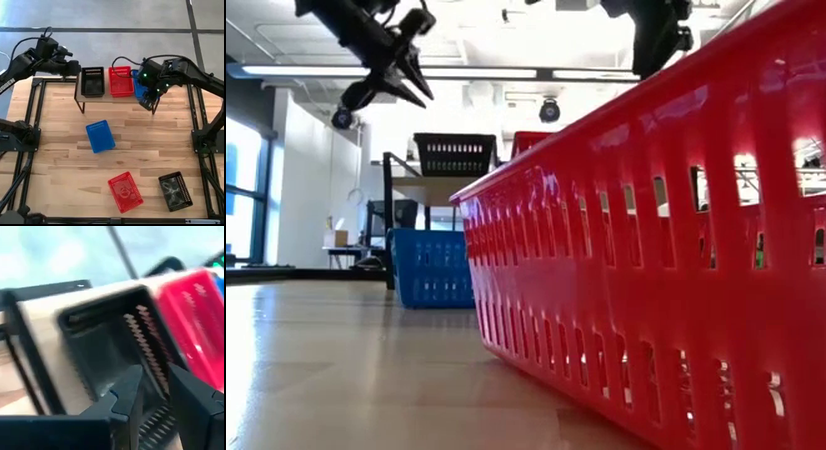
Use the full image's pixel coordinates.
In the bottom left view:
from the fingertips, is the black basket at (108, 344) under 100 millimeters away

no

